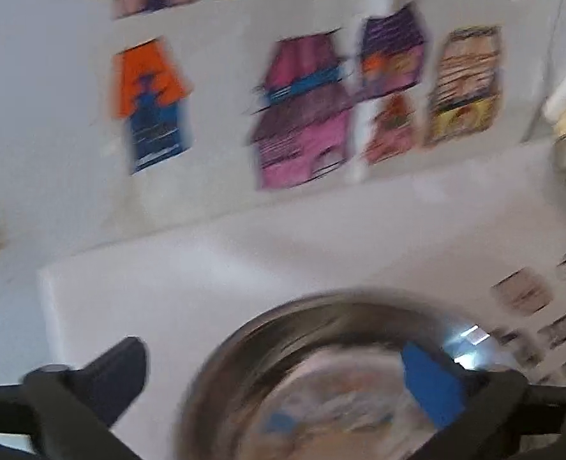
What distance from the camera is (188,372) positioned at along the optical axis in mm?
239

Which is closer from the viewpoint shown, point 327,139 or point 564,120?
point 327,139

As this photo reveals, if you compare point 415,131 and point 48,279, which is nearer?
point 48,279

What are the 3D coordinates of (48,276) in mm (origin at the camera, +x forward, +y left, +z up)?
(276, 148, -29)

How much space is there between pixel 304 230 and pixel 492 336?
0.456ft

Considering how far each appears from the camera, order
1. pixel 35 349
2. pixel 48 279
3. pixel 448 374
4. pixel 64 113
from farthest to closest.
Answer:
pixel 35 349, pixel 48 279, pixel 64 113, pixel 448 374

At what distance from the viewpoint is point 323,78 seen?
0.976 feet

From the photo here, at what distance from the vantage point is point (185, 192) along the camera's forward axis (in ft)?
1.015

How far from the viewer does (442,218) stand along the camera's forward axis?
0.328 meters

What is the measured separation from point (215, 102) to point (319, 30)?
77 mm

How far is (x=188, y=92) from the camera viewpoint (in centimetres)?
26.6

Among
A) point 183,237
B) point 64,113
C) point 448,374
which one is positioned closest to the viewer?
point 448,374

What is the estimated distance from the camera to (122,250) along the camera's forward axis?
29.9 centimetres

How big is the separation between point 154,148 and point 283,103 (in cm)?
8.6

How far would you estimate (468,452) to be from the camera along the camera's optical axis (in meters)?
0.066

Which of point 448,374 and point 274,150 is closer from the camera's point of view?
point 448,374

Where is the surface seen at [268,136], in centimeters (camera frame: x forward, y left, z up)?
(30.8, 0.9, 6.1)

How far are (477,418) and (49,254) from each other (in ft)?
0.949

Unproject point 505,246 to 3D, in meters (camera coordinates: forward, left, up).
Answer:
(0.308, -0.155, -0.011)

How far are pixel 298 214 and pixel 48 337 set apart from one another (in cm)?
21.7

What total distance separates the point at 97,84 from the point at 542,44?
0.360m

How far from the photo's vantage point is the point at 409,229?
0.319m

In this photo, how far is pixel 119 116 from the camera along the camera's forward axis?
0.844 feet
